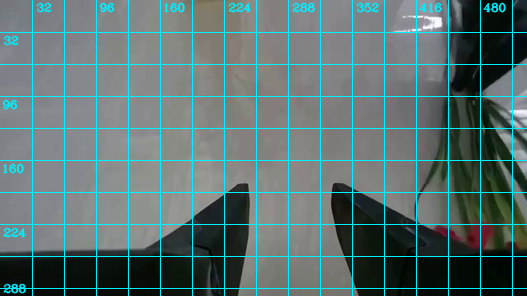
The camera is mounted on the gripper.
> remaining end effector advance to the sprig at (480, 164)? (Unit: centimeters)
9.6 cm
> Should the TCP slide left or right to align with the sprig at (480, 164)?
right
